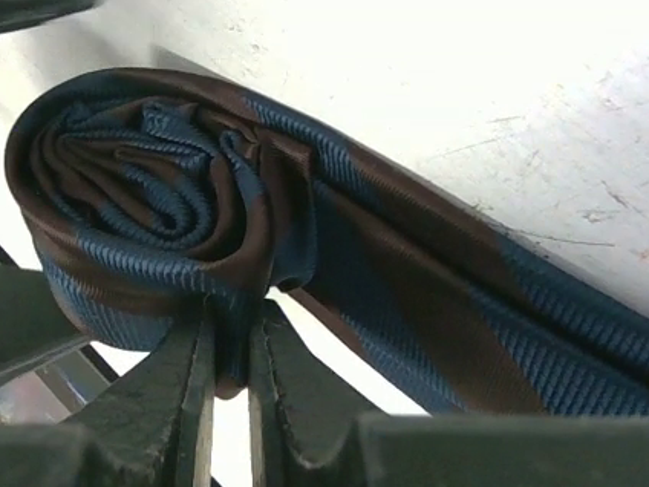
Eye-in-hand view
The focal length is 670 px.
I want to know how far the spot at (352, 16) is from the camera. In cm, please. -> 11.4
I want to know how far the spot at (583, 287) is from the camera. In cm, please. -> 11.3
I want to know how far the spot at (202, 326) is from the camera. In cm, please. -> 11.9
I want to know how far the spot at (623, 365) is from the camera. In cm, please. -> 11.2
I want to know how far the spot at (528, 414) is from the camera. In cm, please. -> 12.6
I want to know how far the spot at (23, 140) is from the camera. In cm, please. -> 13.5
